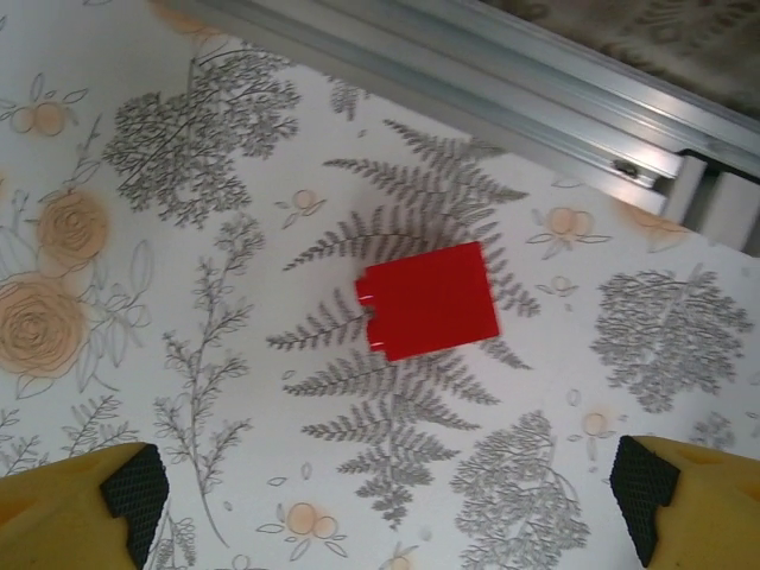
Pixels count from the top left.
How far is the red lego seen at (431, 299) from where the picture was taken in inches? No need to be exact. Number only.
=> 6
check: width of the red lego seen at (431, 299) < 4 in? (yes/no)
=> yes
